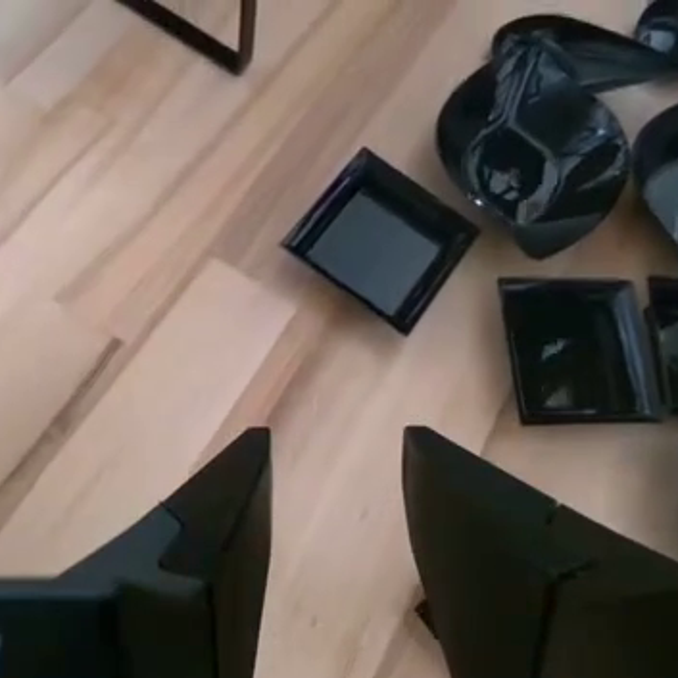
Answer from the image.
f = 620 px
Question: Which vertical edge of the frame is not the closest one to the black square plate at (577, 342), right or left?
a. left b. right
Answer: a

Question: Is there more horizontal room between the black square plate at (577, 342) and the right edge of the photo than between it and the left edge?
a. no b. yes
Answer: a

